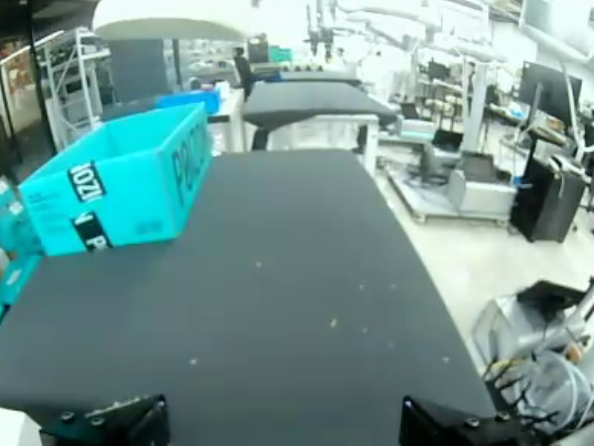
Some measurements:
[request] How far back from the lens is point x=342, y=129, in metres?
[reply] 1.473m
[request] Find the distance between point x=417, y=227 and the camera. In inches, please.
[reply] 75.0in
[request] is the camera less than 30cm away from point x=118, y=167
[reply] no
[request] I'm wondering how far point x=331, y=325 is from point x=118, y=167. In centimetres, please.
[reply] 37.6cm
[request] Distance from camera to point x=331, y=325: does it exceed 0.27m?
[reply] yes
